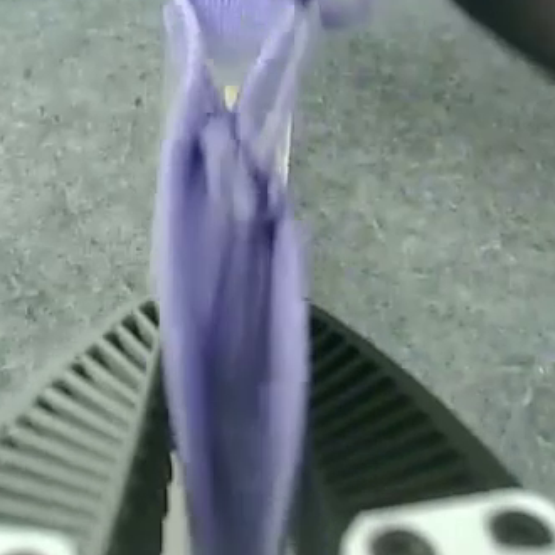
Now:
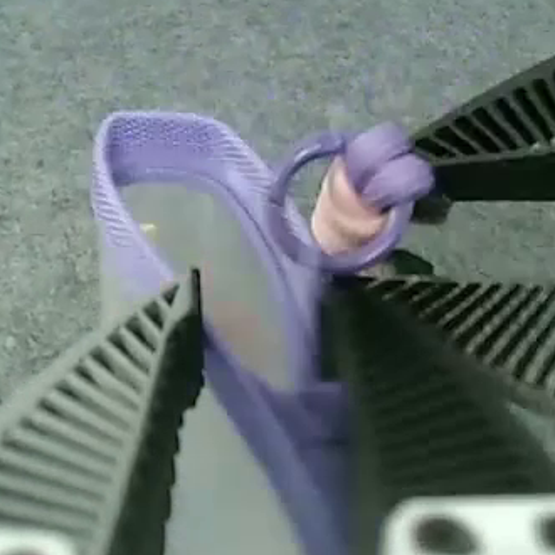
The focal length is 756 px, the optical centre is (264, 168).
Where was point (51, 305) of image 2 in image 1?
[36, 239]
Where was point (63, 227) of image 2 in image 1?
[52, 149]
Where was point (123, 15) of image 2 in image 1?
out of view
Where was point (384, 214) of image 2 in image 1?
moved
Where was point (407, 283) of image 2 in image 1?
moved
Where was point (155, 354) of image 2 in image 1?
on the gripper
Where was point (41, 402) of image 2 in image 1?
on the gripper
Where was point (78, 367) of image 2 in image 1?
on the gripper
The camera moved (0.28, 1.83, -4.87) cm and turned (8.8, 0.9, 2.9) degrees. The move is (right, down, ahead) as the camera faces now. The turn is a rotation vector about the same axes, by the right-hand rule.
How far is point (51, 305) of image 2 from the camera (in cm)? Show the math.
Same point in image 1: (36, 239)
Lens distortion: small
With the camera's turn undone = (36, 239) rotated by (-8.8, -0.9, -2.9) degrees = (23, 372)
Shift in y = 372 - 305 = 67 px
Pixels from centre = 372 - 168 = 204 px
Depth = (focal length * move down - pixels from centre * move ahead) / shift = (756 * 1.83 - 204 * (-4.87)) / 67 = (1383.48 - (-993.48)) / 67 = 2376.96 / 67 = 35.5 cm
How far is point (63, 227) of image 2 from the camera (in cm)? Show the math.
Same point in image 1: (52, 149)
Lens distortion: small
With the camera's turn undone = (52, 149) rotated by (-8.8, -0.9, -2.9) degrees = (39, 277)
Shift in y = 277 - 227 = 50 px
Pixels from centre = 277 - 168 = 109 px
Depth = (focal length * move down - pixels from centre * move ahead) / shift = (756 * 1.83 - 109 * (-4.87)) / 50 = (1383.48 - (-530.83)) / 50 = 1914.31 / 50 = 38.3 cm
